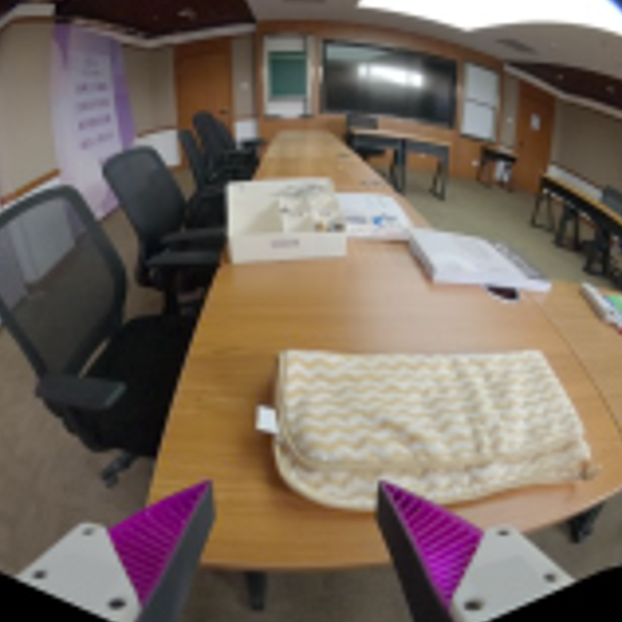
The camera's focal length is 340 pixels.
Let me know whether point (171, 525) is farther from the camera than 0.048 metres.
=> yes
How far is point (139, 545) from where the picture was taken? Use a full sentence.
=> Point (139, 545) appears at a camera distance of 0.078 metres.
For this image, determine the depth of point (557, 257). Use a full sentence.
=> The camera's distance to point (557, 257) comes out to 2.921 metres.
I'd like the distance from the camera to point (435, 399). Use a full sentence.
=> Point (435, 399) lies at roughly 0.333 metres from the camera.
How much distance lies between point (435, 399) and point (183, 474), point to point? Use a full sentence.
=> Measured point to point, point (435, 399) and point (183, 474) are 0.261 metres apart.
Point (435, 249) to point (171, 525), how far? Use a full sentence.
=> Between point (435, 249) and point (171, 525), the distance is 0.654 metres.
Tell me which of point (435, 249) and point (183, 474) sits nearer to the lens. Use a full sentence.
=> Of point (435, 249) and point (183, 474), the camera is closer to point (183, 474).
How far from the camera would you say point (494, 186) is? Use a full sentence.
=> The picture puts point (494, 186) at a depth of 5.518 metres.
